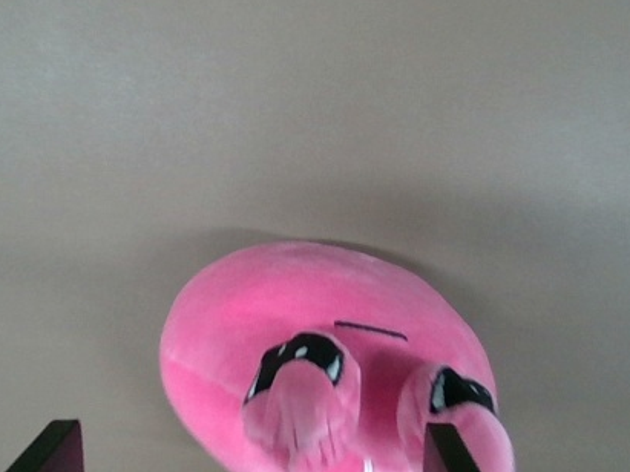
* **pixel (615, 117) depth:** 39 centimeters
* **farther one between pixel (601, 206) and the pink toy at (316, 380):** pixel (601, 206)
